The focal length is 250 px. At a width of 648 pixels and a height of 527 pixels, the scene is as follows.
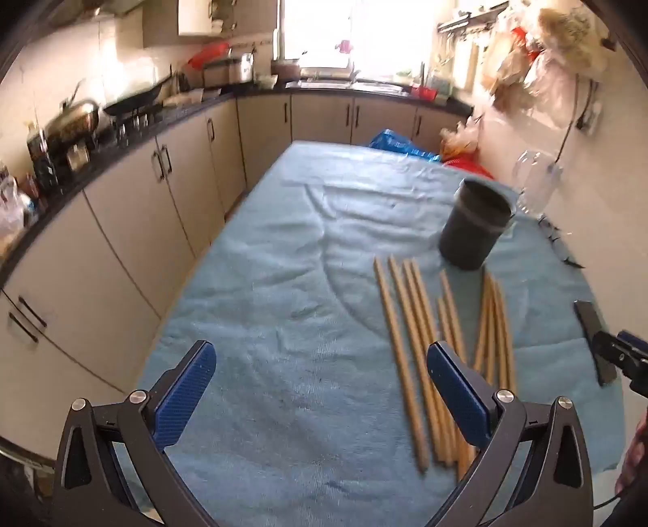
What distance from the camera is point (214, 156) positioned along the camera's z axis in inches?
42.80

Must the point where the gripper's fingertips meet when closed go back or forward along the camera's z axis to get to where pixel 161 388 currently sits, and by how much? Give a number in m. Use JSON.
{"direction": "back", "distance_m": 0.063}

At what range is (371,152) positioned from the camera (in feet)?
1.53

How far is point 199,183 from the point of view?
1.02 m

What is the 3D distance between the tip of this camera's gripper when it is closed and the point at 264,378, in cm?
4.9

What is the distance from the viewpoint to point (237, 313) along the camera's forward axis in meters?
0.17

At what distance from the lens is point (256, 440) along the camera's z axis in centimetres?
11.4

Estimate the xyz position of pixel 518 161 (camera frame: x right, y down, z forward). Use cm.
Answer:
(75.9, -42.0, 67.0)

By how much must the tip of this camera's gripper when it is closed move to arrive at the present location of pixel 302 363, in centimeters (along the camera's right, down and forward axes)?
(-1.3, 2.6, 2.5)

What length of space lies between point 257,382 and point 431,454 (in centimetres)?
13.2

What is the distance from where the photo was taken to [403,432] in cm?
13.7

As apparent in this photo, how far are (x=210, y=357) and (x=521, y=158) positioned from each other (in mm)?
1088

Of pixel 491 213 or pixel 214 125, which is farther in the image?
pixel 214 125

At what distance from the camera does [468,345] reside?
0.20 m

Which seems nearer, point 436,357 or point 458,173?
point 436,357

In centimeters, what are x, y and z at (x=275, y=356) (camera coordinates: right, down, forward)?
(-3.1, 5.6, 15.3)

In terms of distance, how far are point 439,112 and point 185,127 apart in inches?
51.18

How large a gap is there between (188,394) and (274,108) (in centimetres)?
144.0

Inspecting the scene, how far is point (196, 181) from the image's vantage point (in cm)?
98.8

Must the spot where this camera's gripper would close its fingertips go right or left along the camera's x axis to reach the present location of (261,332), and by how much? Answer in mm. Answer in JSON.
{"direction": "left", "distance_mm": 41}

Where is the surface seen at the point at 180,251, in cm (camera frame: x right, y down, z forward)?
(-62.2, -8.2, 96.5)

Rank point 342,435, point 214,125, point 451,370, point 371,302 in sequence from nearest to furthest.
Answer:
point 451,370, point 342,435, point 371,302, point 214,125

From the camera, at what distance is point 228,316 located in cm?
16.2

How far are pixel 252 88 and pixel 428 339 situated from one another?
4.722 ft

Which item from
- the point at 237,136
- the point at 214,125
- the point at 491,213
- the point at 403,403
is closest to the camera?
the point at 403,403

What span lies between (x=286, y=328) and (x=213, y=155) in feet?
3.98

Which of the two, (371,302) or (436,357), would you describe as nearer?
(436,357)
